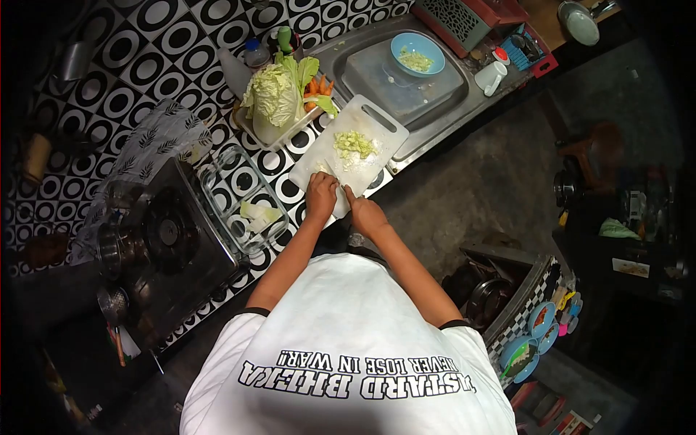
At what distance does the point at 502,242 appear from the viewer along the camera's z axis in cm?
139.1

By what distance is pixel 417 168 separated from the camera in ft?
4.78

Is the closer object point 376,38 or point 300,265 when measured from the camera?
point 300,265

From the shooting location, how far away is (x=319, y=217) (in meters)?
0.52

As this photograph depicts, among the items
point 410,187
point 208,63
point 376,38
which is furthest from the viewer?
point 410,187

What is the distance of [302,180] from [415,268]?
1.246ft

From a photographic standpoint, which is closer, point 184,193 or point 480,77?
point 184,193

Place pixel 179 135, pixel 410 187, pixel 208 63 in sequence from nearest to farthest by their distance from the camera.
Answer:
pixel 208 63 < pixel 179 135 < pixel 410 187

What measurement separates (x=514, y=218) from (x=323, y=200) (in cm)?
180.4

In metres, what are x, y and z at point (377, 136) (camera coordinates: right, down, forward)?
(0.079, -0.232, 0.597)

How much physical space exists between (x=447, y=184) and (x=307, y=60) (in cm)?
132.7

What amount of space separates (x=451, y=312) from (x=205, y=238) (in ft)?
1.89

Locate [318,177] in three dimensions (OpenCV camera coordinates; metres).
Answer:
(-0.077, -0.102, 0.551)

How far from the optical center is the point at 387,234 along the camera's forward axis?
1.536 feet

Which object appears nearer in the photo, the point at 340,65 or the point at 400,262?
the point at 400,262

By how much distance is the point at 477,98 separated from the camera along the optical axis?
2.091 feet

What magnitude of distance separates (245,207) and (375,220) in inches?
14.46

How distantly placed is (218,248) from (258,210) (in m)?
0.16

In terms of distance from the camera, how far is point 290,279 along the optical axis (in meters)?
0.39

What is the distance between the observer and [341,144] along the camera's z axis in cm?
58.6

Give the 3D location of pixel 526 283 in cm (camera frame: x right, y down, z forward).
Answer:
(80.0, 29.2, 73.7)

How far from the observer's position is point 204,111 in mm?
525

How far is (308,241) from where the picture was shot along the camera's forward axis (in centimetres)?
47.7
